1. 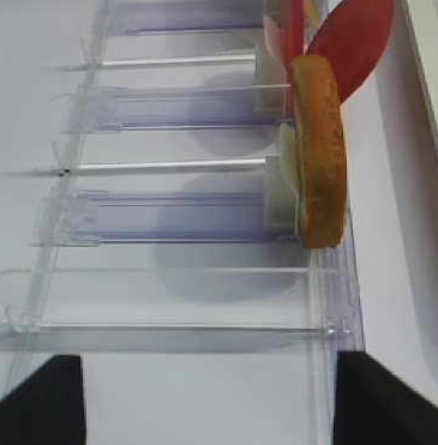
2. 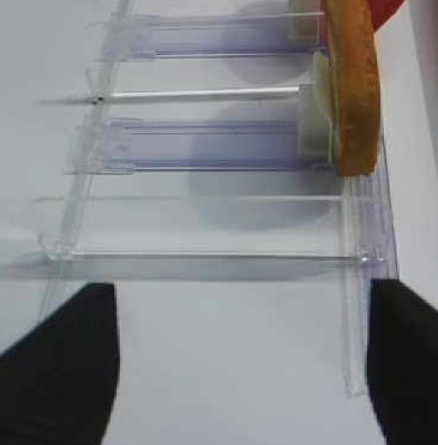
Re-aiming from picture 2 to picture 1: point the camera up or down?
Up.
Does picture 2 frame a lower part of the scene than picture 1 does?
Yes.
